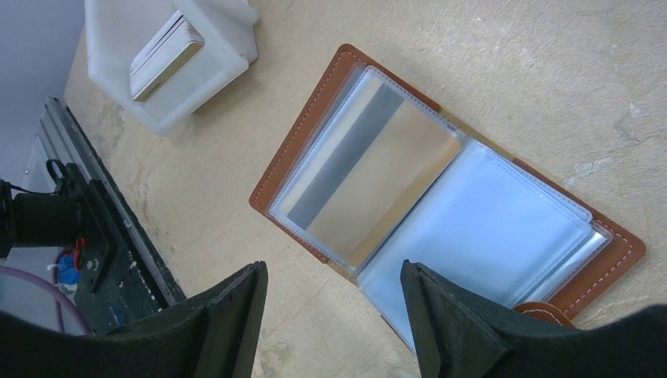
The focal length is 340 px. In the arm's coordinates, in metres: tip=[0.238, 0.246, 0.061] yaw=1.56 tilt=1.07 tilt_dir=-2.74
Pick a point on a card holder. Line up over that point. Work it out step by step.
Card holder: at (582, 269)
Where the gripper would land: (379, 250)
Gap right in the picture ≈ 0.087 m
Gap up in the picture ≈ -0.005 m
Picture right, in the arm's axes = (cos(yaw), sin(yaw)) = (cos(1.56), sin(1.56)) = (0.011, 1.000)
Picture up, in the arm's axes = (-sin(yaw), cos(yaw)) = (-1.000, 0.011)
Move = gap right × picture right + gap up × picture up = 0.087 × (0.011, 1.000) + (-0.005) × (-1.000, 0.011) = (0.006, 0.087) m
Target = tip + move = (0.238, 0.246) + (0.006, 0.087) = (0.244, 0.333) m
Distance to move = √(0.006² + 0.087²) = 0.087 m
Already lined up (within 0.02 m)? 0.087 ≥ 0.02, so no
